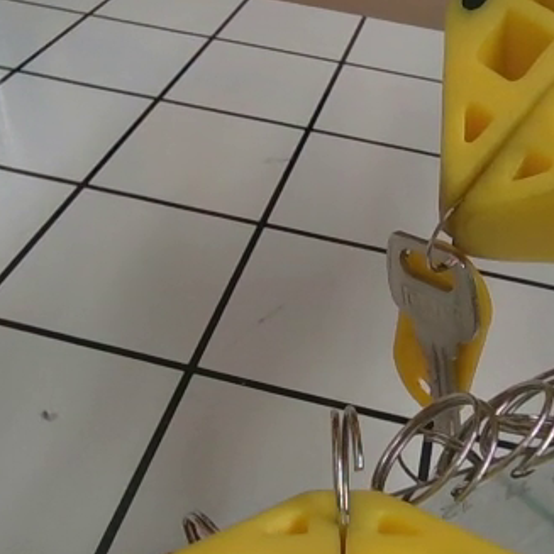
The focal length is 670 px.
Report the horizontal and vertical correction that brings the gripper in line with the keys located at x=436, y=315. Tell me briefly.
The offset is 18 mm right and 8 mm up.
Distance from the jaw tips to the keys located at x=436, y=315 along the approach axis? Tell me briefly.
Roughly 46 mm.
